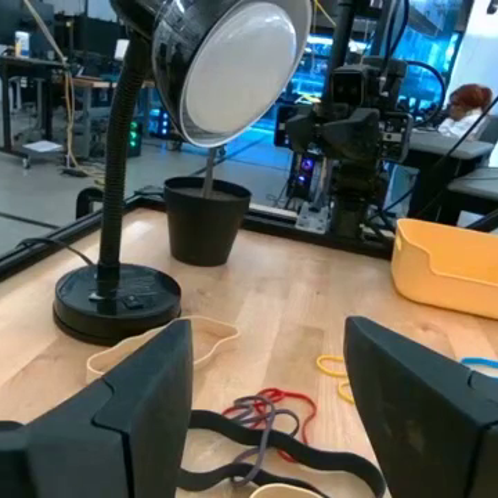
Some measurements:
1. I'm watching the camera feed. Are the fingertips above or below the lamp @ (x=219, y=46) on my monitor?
below
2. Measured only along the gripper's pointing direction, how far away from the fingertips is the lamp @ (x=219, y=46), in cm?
21.1
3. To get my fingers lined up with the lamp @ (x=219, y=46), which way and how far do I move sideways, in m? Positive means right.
-0.015
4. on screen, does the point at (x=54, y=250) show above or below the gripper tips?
above
